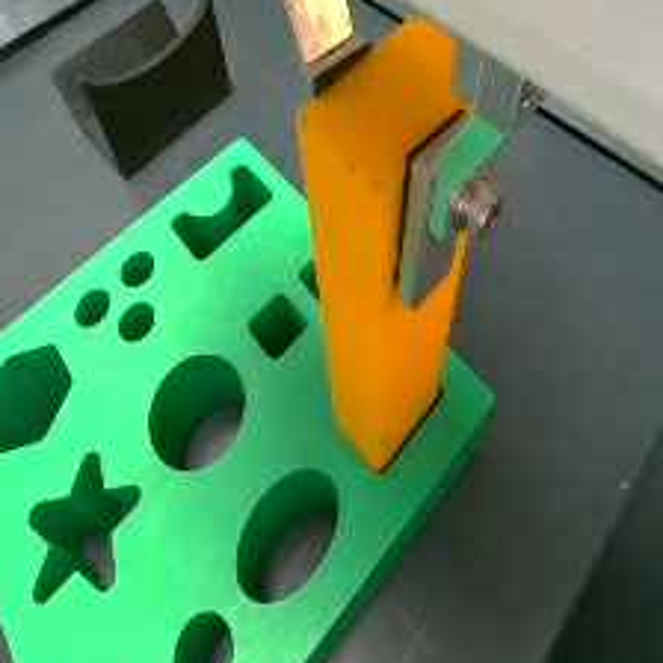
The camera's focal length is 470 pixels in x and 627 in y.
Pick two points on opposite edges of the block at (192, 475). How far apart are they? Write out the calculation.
Real span ~ 23.5 cm
Edge pixels: (31, 309), (342, 630)
Apparent span = sqrt((342 - 31)**2 + (630 - 309)**2) = 447 px
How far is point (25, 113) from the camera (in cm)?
45.3
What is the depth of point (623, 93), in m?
0.063
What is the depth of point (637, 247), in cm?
33.8
